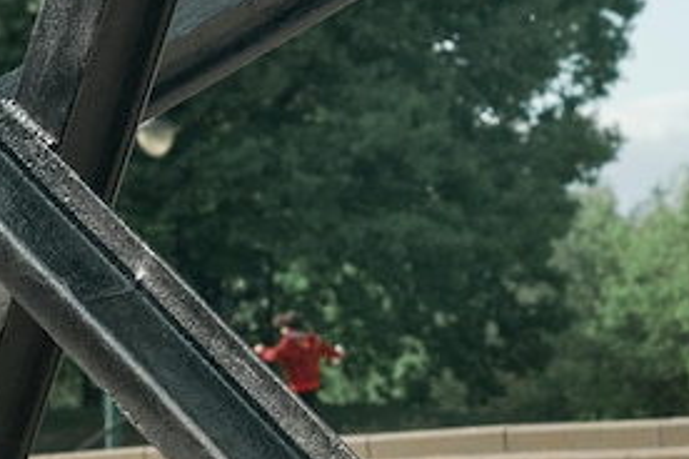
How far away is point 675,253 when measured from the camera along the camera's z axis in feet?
144

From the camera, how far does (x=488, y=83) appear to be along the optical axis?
34.7 metres

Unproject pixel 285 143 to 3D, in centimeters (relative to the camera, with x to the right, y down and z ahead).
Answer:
(-79, -116, 3138)

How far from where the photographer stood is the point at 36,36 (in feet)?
19.9

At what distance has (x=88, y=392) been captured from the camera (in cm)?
3807

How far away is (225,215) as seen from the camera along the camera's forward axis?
32.0m

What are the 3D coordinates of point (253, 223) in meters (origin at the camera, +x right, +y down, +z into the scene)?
(-1.23, -0.08, 31.56)

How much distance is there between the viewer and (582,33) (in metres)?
37.4

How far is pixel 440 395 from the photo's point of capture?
4601 cm

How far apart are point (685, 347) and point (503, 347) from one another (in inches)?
192

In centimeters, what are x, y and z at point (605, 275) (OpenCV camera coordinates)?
(536, 95, 4773)

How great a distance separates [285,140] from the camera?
1240 inches

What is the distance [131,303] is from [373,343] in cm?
3042

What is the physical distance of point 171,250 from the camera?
1274 inches

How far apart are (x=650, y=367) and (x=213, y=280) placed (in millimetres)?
9842

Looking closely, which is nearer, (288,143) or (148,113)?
(148,113)

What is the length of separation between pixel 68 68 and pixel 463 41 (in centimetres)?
2834

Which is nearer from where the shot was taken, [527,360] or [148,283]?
[148,283]

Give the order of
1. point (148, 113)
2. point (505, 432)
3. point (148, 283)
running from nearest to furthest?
point (148, 283), point (148, 113), point (505, 432)

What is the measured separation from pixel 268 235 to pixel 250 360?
2606 centimetres

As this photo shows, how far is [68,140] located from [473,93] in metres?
28.4

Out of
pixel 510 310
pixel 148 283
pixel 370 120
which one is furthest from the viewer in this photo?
pixel 510 310

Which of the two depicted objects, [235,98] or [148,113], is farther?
[235,98]
